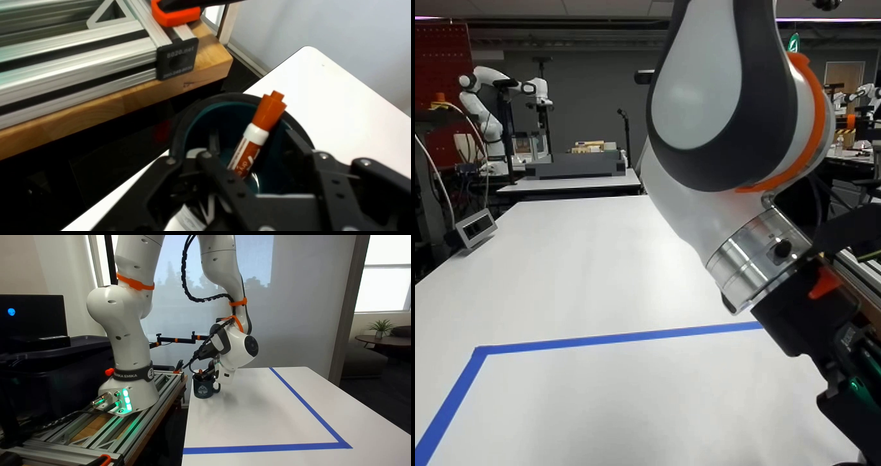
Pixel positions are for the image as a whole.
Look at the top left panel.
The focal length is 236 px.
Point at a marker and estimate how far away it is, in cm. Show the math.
Position in the image: (246, 154)
Endpoints: (247, 127), (267, 138)
Size in pixels = sqrt((267 - 247)^2 + (138 - 127)^2) = 23 px
Real size ≈ 1.6 cm
Depth = focal length * real size / size in pixels = 236 * 1.6 / 23 = 16.4 cm
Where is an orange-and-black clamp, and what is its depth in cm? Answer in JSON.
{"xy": [175, 14], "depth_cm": 19.5}
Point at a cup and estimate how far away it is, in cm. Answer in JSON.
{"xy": [180, 134], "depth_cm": 15.4}
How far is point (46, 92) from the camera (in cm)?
16.0
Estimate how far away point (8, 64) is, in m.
0.152
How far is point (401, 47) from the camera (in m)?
0.863
